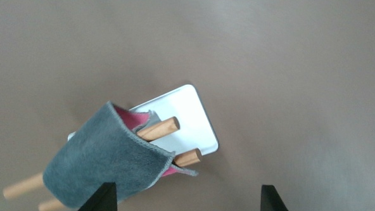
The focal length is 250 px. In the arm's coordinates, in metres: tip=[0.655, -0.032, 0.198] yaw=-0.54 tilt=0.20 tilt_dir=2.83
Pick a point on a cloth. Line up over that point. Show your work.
Cloth: pixel (102, 159)
Where the gripper would land: (224, 128)
Error right in the image ~ -0.115 m
Error up in the image ~ -0.006 m
Image right, in the arm's axes = (cos(yaw), sin(yaw)) = (cos(-0.54), sin(-0.54)) = (0.858, -0.514)
Image up, in the arm's axes = (-sin(yaw), cos(yaw)) = (0.514, 0.858)
Move = error right * image right + error up * image up = -0.115 * (0.858, -0.514) + (-0.006) * (0.514, 0.858) = (-0.102, 0.054) m
New position = tip + move = (0.655, -0.032) + (-0.102, 0.054) = (0.553, 0.022) m
Length of the move = sqrt((-0.102)**2 + 0.054**2) = 0.115 m
Lined up before the move (within 0.02 m)? 0.115 >= 0.02, so no
